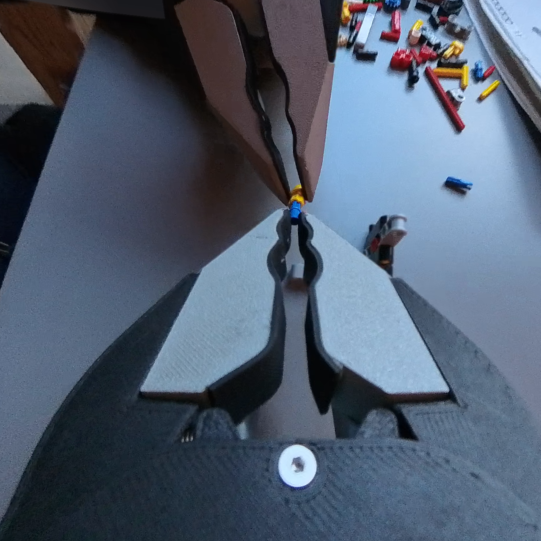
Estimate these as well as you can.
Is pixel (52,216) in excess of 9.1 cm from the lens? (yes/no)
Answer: yes
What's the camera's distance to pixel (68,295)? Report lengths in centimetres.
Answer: 17.4
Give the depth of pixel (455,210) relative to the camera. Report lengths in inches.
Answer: 7.4
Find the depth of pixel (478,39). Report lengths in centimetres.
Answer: 24.5
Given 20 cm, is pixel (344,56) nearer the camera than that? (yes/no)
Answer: no
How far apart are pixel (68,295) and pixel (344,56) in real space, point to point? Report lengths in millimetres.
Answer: 251
